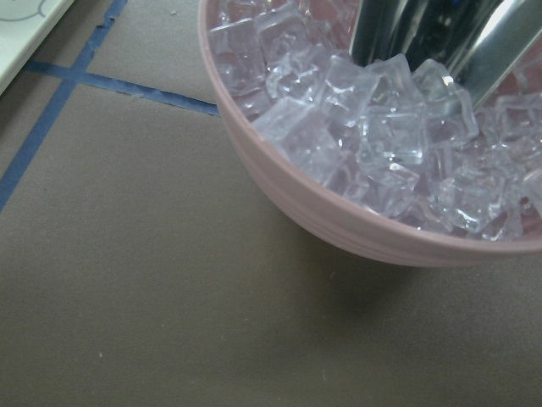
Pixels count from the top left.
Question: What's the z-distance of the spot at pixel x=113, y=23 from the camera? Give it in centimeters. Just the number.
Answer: 28.2

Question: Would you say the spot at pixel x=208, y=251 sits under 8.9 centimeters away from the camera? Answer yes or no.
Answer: no

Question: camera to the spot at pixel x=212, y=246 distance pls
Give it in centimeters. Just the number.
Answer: 21.7

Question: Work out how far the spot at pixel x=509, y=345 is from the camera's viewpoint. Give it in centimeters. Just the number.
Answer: 21.1

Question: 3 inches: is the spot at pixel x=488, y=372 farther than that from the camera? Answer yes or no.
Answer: yes

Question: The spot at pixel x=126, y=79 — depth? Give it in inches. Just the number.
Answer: 10.3

